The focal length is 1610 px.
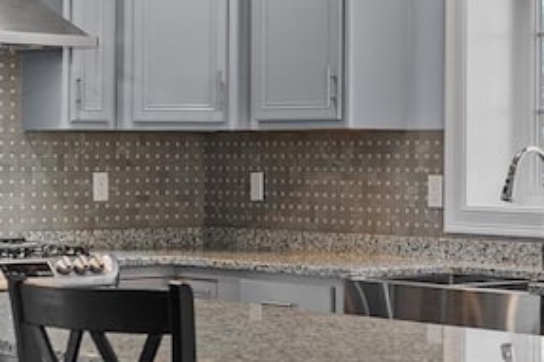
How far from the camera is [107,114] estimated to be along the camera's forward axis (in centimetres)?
619

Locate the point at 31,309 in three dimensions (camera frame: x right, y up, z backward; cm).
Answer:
(-38, -20, -253)

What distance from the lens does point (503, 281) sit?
5310 mm

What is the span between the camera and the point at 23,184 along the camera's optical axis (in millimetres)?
6373

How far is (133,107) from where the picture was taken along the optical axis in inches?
244

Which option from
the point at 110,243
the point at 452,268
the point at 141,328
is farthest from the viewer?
the point at 110,243

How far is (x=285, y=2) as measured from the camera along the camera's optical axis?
6.01 metres

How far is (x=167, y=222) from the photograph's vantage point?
6838mm

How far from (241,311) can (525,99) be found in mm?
2568

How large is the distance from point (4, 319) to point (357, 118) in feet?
8.45

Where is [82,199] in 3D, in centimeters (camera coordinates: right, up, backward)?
(-77, -8, -656)

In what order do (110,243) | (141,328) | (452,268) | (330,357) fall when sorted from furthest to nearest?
(110,243) → (452,268) → (330,357) → (141,328)

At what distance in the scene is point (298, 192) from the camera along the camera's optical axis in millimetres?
6561

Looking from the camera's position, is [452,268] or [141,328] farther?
[452,268]

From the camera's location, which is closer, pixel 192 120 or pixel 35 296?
pixel 35 296

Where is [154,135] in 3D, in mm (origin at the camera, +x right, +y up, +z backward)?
(-495, 192, -6778)

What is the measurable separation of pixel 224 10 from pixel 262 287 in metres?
1.15

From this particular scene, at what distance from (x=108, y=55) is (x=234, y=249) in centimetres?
106

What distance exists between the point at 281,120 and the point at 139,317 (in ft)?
12.1

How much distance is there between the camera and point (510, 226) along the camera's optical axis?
572 centimetres

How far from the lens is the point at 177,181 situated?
6871 millimetres

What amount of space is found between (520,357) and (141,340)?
2.36 feet

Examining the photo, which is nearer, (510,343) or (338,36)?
(510,343)
